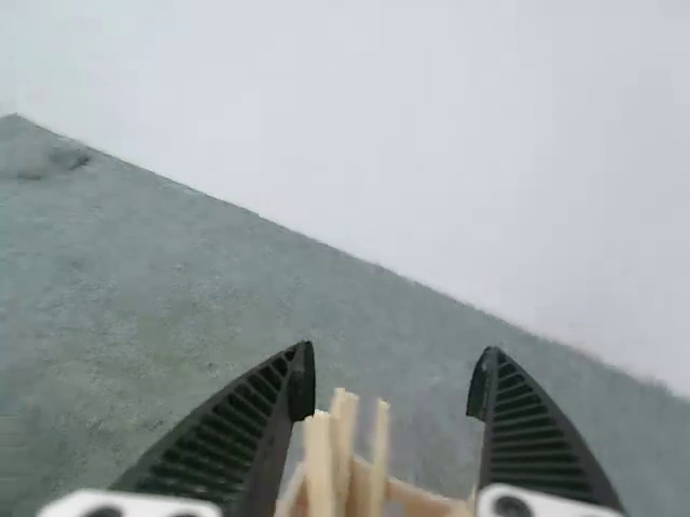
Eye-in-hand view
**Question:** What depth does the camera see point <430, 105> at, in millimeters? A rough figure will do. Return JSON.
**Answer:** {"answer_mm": 494}

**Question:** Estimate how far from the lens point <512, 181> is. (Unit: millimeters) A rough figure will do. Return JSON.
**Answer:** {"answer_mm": 495}

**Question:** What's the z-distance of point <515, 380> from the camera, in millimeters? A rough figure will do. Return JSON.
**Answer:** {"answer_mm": 107}

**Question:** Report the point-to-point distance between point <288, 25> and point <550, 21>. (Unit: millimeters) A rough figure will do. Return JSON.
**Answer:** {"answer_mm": 254}

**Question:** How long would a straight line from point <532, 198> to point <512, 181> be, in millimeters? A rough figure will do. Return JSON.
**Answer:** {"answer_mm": 26}

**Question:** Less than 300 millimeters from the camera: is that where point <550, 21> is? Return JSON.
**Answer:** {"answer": false}

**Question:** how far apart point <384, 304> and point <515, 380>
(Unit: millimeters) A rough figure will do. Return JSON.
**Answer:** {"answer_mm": 408}

